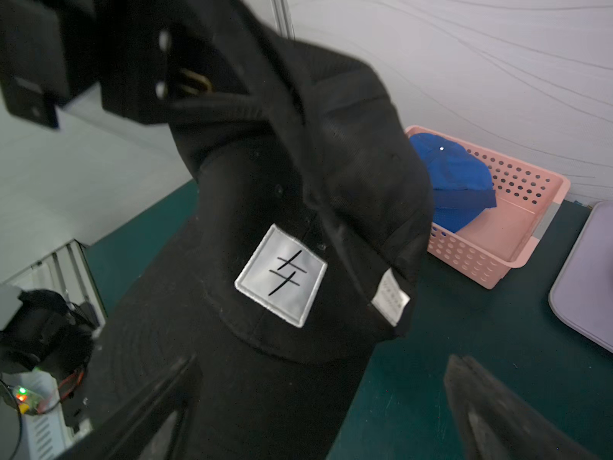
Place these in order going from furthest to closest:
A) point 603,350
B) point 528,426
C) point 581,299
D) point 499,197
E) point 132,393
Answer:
point 499,197 → point 581,299 → point 603,350 → point 132,393 → point 528,426

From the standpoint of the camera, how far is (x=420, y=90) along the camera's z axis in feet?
1.900

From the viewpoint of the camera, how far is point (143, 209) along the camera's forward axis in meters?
0.702

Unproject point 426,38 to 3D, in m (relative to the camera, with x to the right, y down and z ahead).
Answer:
(0.248, -0.365, 0.507)

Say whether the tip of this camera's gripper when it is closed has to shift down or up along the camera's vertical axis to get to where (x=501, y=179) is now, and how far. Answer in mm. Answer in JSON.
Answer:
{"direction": "up", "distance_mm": 140}

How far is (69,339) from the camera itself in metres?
0.416

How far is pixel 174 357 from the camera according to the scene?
0.138m

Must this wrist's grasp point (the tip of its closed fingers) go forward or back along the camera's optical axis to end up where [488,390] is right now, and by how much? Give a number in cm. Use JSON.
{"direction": "back", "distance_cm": 2.4}

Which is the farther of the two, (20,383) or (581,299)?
(20,383)

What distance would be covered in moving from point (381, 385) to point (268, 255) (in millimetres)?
300

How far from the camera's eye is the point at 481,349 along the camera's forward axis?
353mm

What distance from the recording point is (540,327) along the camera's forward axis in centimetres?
35.5

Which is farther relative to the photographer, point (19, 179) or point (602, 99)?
point (19, 179)

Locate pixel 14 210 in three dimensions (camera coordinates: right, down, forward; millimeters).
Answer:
(-583, -37, 550)

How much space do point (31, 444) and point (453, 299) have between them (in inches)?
25.49

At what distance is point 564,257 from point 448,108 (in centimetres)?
35.1

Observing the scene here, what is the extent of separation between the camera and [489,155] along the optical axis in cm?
47.4

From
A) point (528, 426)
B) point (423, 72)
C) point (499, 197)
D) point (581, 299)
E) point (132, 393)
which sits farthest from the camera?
point (423, 72)

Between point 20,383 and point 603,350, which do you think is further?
point 20,383

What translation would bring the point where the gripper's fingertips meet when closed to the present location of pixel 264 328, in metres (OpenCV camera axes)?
(-0.027, 0.000, 0.044)

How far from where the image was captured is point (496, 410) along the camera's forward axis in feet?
0.223

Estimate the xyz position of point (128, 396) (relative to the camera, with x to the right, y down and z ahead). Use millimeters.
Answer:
(-86, 75, 132)

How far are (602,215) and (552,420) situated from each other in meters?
0.359

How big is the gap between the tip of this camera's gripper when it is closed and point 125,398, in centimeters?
10.3

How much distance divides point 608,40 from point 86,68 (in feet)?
1.991

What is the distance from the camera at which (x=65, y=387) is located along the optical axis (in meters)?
0.422

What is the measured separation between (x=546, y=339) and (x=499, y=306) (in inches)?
2.47
